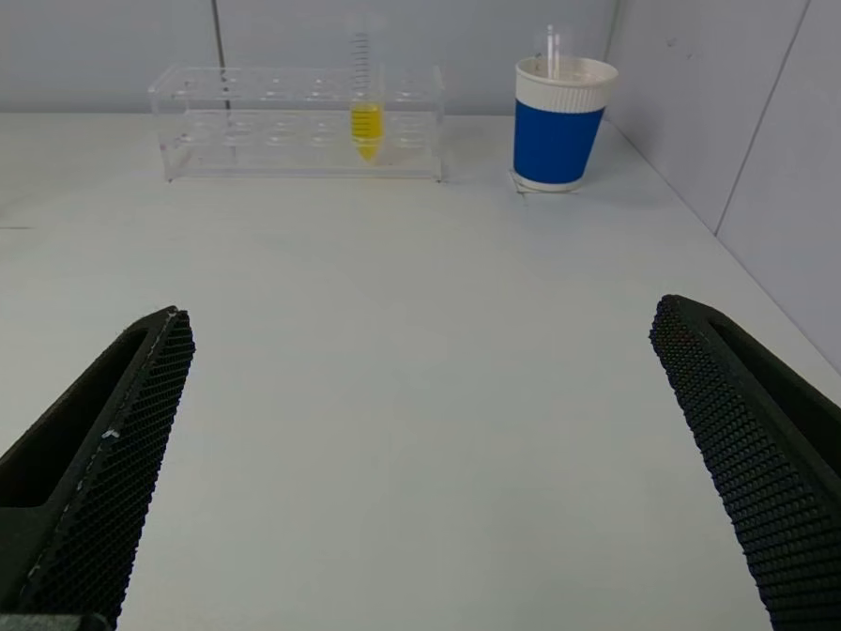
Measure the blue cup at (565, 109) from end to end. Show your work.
True size ≈ 10.5 cm
Endpoints: (563, 190), (567, 59)
Size in pixels = sqrt((567 - 563)^2 + (190 - 59)^2) = 131 px
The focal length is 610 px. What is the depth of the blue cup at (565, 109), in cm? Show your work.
Depth = focal length * true size / size in pixels = 610 * 10.5 / 131 = 48.9 cm
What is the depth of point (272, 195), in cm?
49.7
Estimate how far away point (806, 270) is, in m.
0.360
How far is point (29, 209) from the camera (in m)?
0.476
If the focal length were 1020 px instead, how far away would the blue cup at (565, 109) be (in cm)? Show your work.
Depth = focal length * true size / size in pixels = 1020 * 10.5 / 131 = 81.8 cm
